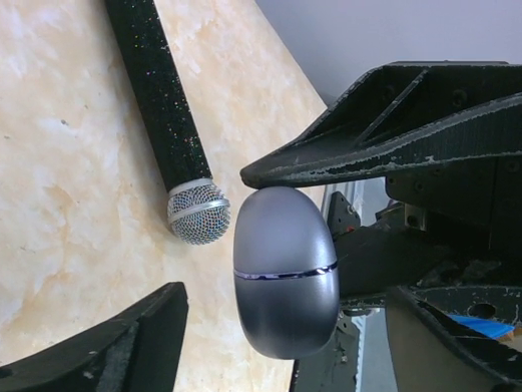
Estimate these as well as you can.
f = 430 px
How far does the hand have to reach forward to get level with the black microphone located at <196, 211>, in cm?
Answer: 14.9 centimetres
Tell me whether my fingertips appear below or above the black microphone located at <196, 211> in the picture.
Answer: below
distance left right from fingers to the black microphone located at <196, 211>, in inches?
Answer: left: 2.6 inches
